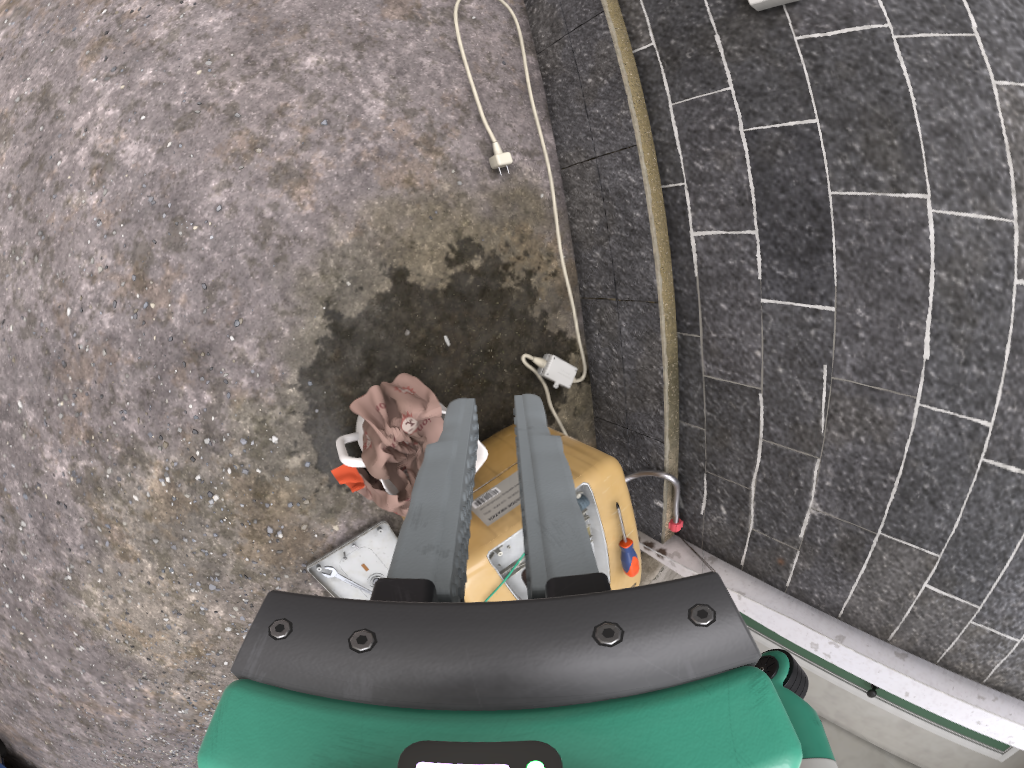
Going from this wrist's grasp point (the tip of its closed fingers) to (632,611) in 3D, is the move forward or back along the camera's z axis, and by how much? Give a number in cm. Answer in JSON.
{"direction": "back", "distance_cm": 11.5}

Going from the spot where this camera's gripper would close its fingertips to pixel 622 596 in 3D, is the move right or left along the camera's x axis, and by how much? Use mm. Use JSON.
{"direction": "right", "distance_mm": 24}

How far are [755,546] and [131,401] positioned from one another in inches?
48.35

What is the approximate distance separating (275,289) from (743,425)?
0.866 meters

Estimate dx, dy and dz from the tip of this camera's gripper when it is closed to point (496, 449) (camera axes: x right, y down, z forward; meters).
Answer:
(-0.023, 0.114, 0.599)

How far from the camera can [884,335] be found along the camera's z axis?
1.285 ft

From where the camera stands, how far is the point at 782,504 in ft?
2.039

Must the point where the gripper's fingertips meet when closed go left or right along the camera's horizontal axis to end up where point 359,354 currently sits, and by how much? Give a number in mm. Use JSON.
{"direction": "left", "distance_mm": 261}

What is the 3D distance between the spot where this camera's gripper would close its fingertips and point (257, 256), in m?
0.592

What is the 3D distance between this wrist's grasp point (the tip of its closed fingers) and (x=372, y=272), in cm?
57.4

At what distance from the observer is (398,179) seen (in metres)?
0.631

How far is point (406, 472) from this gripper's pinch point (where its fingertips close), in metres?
0.484

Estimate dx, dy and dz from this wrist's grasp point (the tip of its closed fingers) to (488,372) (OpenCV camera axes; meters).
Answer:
(-0.041, -0.036, 0.644)

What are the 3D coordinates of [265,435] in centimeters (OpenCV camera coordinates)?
(-42.8, 8.9, 59.9)

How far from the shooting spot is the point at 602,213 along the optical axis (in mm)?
745

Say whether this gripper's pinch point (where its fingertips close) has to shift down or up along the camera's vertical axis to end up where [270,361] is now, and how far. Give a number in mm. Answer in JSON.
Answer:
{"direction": "up", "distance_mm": 50}

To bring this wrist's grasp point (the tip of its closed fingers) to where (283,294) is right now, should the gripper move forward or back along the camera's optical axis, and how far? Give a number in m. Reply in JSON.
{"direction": "forward", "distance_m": 0.407}

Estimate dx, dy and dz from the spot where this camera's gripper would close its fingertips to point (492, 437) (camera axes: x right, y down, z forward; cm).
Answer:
(-3.3, 9.7, 64.9)

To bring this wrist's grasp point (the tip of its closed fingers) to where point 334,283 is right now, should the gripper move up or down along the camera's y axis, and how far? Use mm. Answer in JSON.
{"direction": "up", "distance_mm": 183}

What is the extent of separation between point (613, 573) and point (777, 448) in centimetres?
38.9
